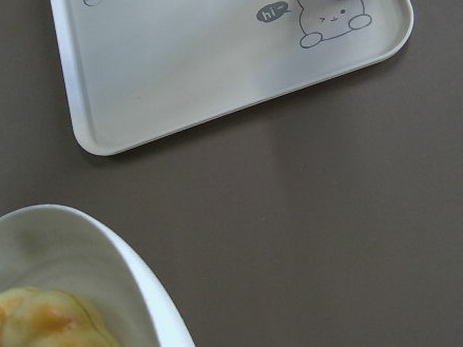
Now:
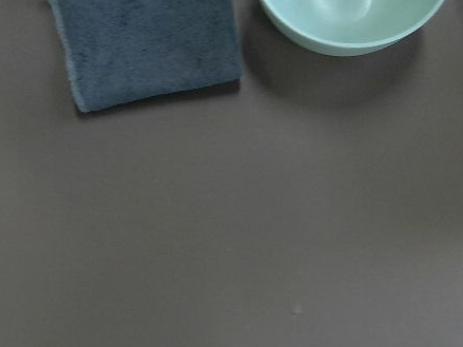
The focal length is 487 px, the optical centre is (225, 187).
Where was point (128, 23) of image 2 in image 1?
out of view
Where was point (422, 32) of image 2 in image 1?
out of view
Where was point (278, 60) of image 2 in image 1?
out of view
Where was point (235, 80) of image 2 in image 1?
out of view
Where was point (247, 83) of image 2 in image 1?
out of view
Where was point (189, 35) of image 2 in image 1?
out of view
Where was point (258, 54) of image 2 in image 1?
out of view
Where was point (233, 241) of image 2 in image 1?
out of view
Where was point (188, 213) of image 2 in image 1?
out of view
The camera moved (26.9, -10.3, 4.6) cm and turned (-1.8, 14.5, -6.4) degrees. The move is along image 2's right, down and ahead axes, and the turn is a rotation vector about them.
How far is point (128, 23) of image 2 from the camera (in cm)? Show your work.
Match in image 1: out of view, so can't triangulate
Depth: about 36.7 cm
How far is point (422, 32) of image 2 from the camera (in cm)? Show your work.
Match in image 1: out of view, so can't triangulate
Depth: about 36.3 cm
